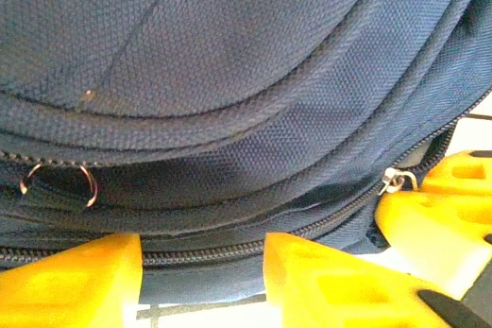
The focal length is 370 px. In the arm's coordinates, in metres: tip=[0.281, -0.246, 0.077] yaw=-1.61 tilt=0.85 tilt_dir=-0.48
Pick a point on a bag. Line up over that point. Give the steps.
Bag: at (216, 57)
Going straight down, the gripper lands at: (191, 248)
Error right in the picture ≈ -0.011 m, after correcting for the viewing angle (in raw pixels, the point is right of the landing spot)
Error up in the picture ≈ 0.037 m
Picture right, in the arm's axes = (cos(yaw), sin(yaw)) = (cos(-1.61), sin(-1.61)) = (-0.039, -0.999)
Picture up, in the arm's axes = (-sin(yaw), cos(yaw)) = (0.999, -0.039)
Move = error right × picture right + error up × picture up = -0.011 × (-0.039, -0.999) + 0.037 × (0.999, -0.039) = (0.037, 0.010) m
Target = tip + move = (0.281, -0.246) + (0.037, 0.010) = (0.318, -0.236) m
Distance to move = √(0.037² + 0.010²) = 0.038 m
Lined up to begin with (within 0.02 m)? 0.038 ≥ 0.02, so no
